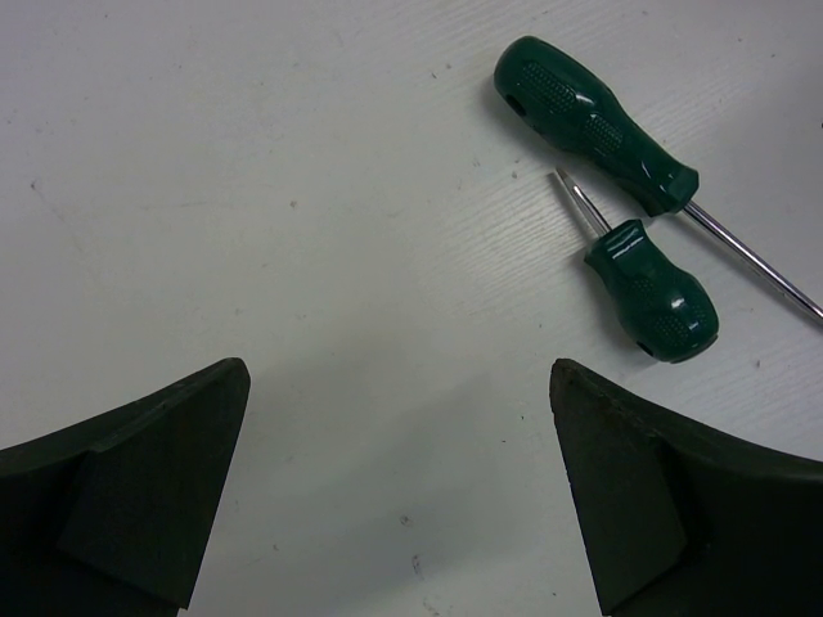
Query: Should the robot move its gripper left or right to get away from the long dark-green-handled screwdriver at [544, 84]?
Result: left
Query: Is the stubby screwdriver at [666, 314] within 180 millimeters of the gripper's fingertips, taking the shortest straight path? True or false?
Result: true
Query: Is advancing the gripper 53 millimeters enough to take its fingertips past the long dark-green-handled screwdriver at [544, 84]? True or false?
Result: false
